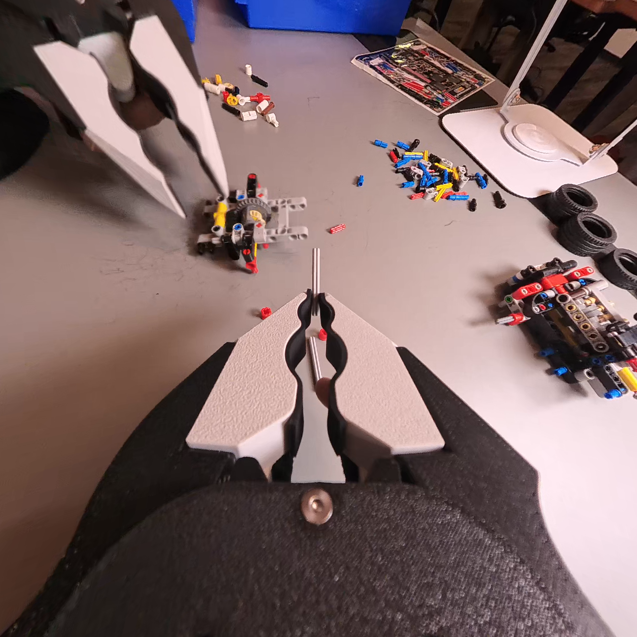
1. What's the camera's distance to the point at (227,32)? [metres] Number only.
0.39
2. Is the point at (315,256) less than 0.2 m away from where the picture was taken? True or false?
True.
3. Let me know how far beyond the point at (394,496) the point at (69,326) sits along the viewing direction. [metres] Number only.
0.12
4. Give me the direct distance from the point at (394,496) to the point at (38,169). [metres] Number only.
0.35
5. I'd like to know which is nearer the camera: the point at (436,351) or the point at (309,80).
point at (436,351)
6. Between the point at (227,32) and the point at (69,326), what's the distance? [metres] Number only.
0.48
